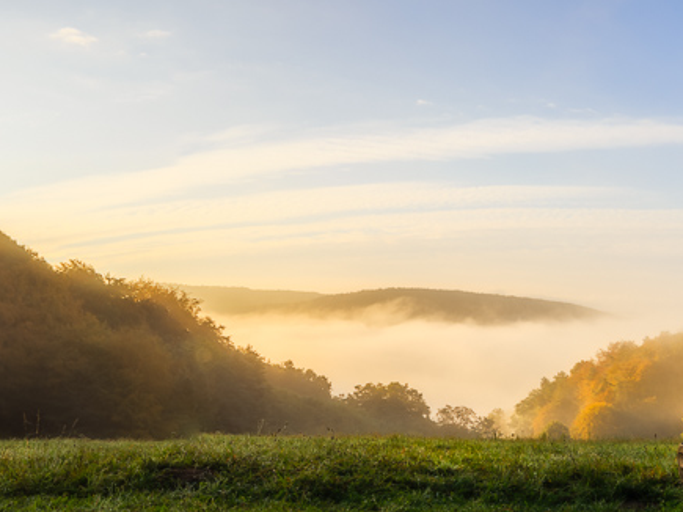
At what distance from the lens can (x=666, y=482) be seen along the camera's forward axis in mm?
9406

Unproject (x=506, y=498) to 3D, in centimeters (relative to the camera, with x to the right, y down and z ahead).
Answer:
(184, 273, 913)

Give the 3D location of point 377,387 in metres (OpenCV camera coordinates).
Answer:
(2.94, 10.91, 67.93)

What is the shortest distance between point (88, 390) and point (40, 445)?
22.0 m

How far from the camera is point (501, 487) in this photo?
30.6ft

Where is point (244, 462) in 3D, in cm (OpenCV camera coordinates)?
(-119, 255, 1011)

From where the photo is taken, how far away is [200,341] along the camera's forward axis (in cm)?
4883

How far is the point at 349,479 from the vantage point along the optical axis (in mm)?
9503

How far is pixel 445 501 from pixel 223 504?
2.40 meters

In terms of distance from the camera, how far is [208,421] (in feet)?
141

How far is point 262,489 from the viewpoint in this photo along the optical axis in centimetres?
932

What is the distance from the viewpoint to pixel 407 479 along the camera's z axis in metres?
9.60

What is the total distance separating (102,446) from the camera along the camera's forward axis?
12.0m

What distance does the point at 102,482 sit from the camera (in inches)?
373
